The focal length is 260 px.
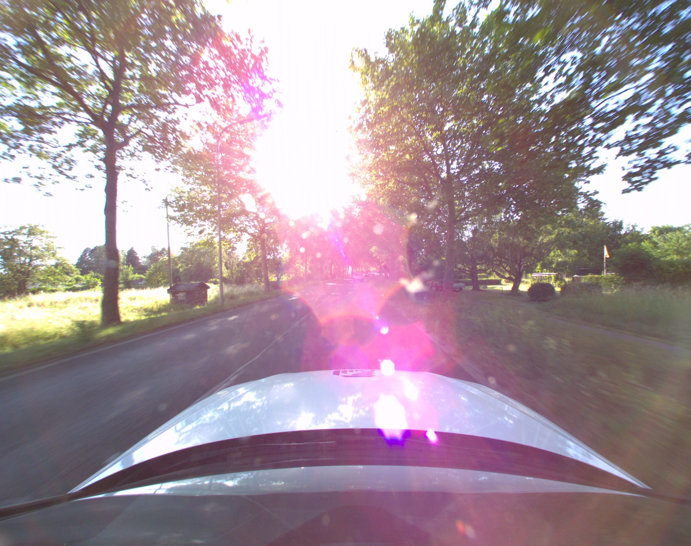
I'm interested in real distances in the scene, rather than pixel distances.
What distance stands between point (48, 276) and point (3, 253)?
5.24 m

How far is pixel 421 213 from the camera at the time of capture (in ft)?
64.4

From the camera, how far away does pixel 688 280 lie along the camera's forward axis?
15.2 metres

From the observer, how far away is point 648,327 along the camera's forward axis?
10.4m

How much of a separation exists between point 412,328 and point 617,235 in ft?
207

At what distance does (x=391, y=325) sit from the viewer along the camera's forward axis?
25.0ft

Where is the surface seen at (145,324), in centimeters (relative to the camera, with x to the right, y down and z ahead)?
(-609, 156, 770)

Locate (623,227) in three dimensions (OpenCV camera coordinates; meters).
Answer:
(51.32, -8.25, 48.57)

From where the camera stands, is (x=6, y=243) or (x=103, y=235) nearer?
(x=103, y=235)

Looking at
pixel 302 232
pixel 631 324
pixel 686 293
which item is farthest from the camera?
pixel 302 232

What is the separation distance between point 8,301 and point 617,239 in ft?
304

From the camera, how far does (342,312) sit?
1033 cm

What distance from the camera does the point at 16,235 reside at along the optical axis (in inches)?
1388

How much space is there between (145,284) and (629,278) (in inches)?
3085

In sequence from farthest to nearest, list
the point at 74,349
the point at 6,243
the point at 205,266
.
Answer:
the point at 205,266 → the point at 6,243 → the point at 74,349

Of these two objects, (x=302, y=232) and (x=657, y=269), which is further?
(x=302, y=232)

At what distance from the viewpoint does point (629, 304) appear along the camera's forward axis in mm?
12806

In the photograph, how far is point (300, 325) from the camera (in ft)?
25.9

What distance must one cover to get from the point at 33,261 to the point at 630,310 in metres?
66.4

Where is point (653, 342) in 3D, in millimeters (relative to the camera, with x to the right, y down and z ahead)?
(10416, 2422, 8899)

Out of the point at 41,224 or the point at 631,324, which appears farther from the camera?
the point at 41,224

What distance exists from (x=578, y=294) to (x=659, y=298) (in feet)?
11.5

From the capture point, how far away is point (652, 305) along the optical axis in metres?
11.8
